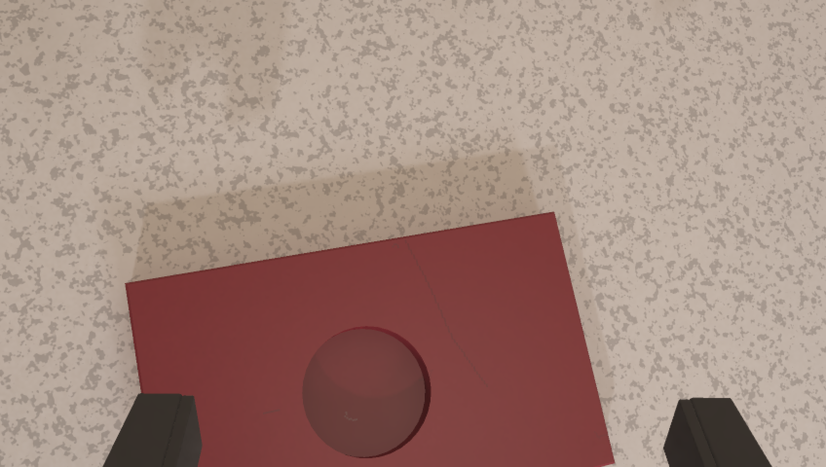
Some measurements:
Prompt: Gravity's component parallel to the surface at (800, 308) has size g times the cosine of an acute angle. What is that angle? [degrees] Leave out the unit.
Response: 90

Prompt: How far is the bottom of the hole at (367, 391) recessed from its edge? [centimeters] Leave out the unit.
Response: 0.6

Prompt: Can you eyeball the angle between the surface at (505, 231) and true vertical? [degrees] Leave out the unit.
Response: 90

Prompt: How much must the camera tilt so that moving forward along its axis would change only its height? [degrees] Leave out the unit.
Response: 17

